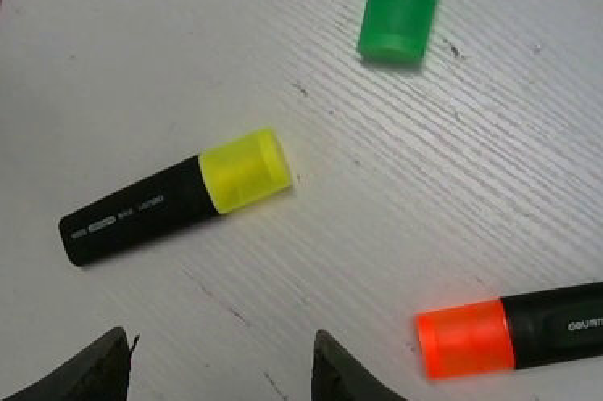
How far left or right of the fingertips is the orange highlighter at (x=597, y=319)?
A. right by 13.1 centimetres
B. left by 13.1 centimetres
A
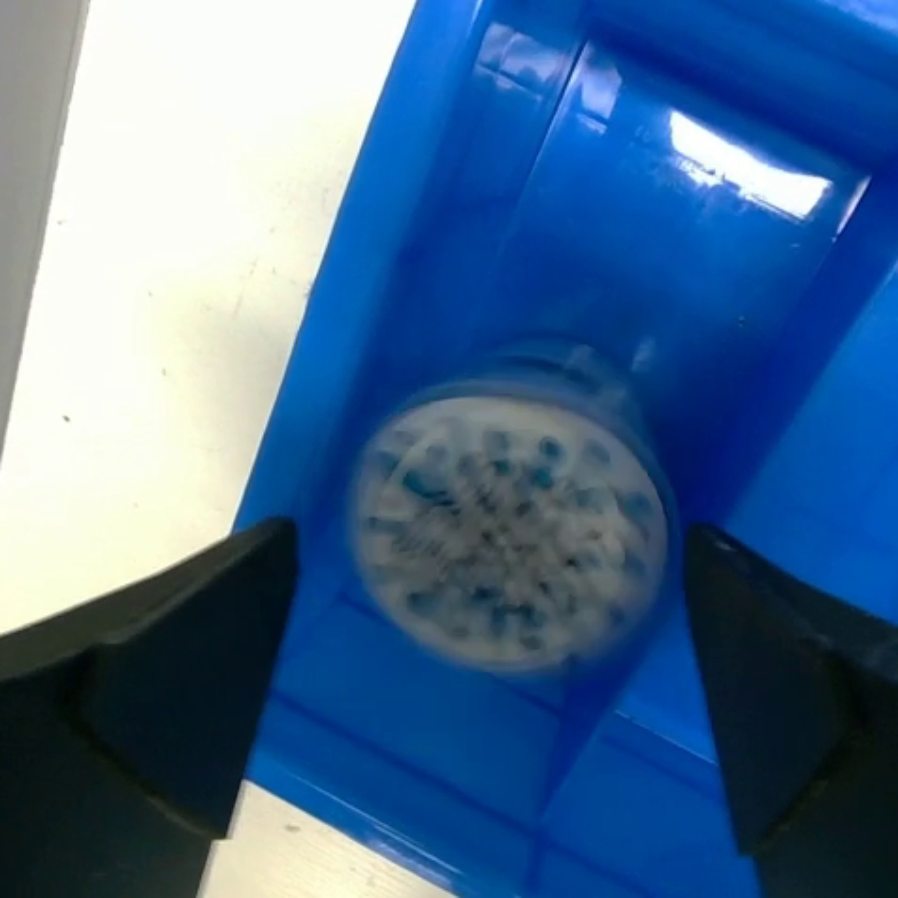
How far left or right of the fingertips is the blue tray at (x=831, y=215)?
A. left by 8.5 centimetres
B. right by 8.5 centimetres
B
